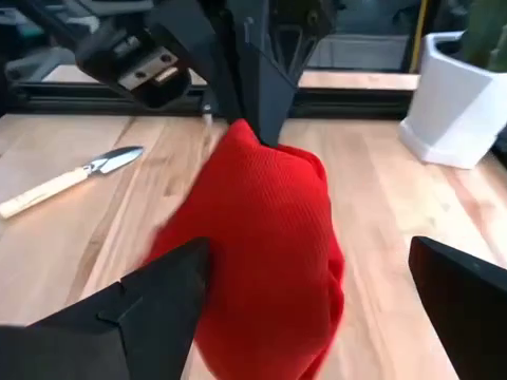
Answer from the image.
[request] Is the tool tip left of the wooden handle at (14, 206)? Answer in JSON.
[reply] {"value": false}
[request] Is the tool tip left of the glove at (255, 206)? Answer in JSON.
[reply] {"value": false}
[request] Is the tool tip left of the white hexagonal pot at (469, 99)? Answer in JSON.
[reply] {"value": true}
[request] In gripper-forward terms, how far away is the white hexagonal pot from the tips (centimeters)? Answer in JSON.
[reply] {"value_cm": 30.9}
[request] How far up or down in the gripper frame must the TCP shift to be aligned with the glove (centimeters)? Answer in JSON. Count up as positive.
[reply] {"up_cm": 1.4}
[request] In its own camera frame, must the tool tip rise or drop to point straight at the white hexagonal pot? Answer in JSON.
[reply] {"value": "up"}
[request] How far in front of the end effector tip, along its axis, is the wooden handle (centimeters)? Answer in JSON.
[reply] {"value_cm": 22.7}
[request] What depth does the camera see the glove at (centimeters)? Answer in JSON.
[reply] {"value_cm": 10.4}
